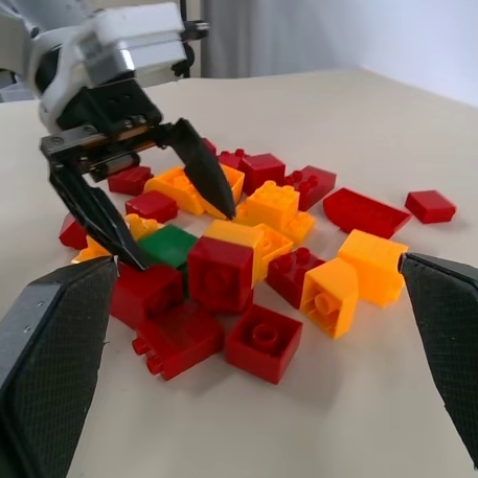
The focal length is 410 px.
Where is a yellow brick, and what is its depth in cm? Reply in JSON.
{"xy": [371, 254], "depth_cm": 25.0}
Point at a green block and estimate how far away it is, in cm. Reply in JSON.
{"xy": [169, 244], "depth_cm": 25.0}
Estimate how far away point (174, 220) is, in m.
0.33
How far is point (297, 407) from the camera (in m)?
0.20
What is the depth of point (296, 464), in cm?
17.4
